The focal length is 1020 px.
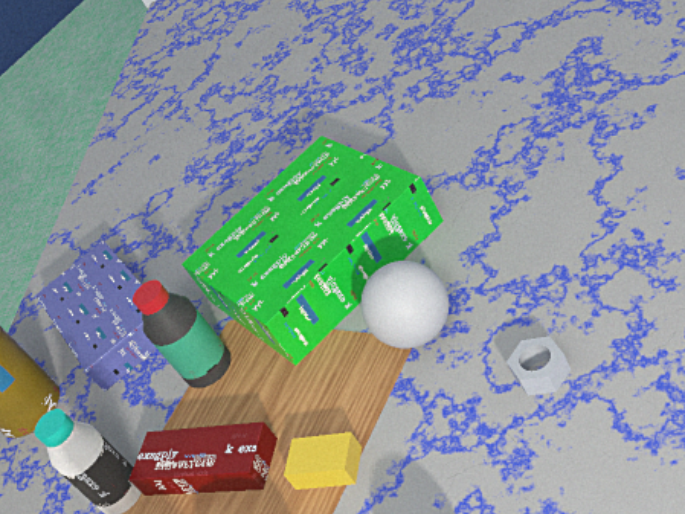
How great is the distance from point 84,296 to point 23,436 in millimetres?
160

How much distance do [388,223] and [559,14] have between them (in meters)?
0.363

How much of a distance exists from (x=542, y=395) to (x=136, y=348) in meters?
0.424

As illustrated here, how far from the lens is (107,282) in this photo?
1.079 m

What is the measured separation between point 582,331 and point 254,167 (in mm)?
497

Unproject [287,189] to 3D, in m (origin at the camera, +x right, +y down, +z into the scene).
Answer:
(-0.055, -0.067, 1.007)

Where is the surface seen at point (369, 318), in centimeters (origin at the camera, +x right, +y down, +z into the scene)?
(2.2, 5.0, 84.1)

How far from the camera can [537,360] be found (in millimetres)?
806

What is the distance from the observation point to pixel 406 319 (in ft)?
2.704

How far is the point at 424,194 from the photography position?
94.2 centimetres

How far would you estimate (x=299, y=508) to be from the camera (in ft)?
2.644

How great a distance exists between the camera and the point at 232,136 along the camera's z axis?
124.7 cm

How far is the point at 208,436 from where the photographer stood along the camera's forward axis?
0.865m

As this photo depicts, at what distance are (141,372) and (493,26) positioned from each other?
0.552m

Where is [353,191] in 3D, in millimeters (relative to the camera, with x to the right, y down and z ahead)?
(10, -62, 959)

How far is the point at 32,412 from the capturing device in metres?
1.002

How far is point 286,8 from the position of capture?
1424mm
